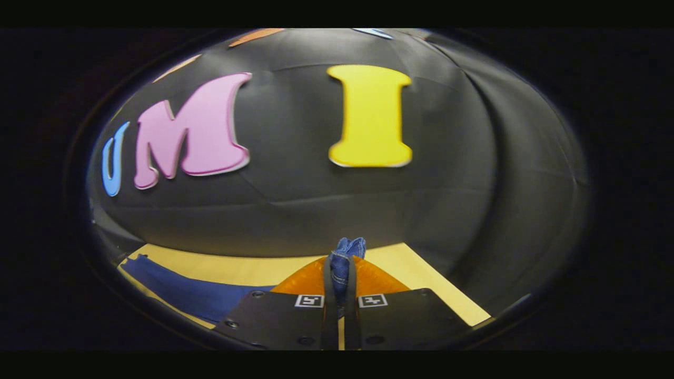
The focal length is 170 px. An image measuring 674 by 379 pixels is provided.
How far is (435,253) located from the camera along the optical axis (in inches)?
19.20

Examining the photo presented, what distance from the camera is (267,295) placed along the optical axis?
2.54 inches

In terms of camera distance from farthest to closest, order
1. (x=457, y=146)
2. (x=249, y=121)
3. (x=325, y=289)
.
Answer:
1. (x=457, y=146)
2. (x=249, y=121)
3. (x=325, y=289)

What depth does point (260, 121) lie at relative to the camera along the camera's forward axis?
26.6 cm

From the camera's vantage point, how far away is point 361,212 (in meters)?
0.388

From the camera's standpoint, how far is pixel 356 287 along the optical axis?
0.085 meters

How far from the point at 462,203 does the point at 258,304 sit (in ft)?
1.917

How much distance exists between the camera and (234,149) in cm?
27.2

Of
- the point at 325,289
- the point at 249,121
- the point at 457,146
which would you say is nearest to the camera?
the point at 325,289

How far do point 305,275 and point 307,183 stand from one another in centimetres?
24.9

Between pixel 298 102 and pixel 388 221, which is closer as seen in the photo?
pixel 298 102

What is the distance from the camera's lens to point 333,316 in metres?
0.058

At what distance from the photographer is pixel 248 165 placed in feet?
0.954

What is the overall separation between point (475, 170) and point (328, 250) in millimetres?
529

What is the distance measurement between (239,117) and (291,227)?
0.953 feet

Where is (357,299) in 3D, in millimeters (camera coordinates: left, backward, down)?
(-10, -67, 59)

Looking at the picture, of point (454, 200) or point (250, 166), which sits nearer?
point (250, 166)

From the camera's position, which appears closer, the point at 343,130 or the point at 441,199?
the point at 343,130

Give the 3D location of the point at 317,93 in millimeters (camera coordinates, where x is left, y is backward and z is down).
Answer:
(39, -266, -214)

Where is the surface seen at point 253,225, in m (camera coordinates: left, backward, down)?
(0.196, -0.347, 0.083)

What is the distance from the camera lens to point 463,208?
0.444 m

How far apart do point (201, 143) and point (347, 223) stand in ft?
1.277

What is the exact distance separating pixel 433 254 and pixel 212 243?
0.699 m
